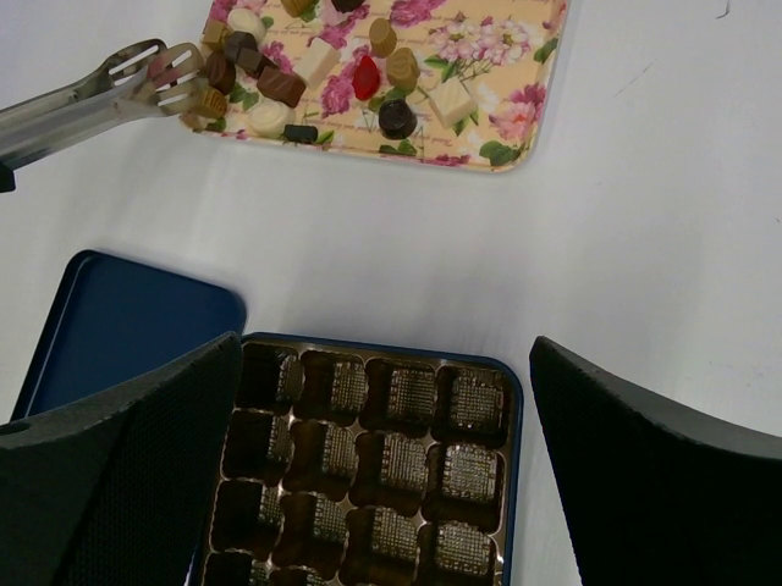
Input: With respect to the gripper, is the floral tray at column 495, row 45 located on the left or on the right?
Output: right
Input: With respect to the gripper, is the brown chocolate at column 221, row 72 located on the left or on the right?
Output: left
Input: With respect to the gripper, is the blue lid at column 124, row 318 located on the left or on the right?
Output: left
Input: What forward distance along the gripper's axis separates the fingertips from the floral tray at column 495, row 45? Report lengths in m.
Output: 0.278m
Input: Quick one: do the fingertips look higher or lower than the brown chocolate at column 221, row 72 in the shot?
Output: lower
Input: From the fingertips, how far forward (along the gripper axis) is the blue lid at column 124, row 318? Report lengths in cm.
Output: 15.5cm
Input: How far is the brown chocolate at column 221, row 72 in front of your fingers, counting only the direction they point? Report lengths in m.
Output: 0.309m
